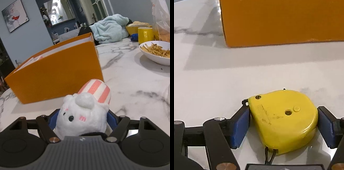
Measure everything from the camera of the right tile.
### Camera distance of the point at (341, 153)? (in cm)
6.9

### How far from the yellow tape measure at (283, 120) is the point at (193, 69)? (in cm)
14.5

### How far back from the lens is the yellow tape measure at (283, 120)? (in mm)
136

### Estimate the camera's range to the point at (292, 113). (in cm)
14.1

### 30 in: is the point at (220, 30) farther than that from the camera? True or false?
false

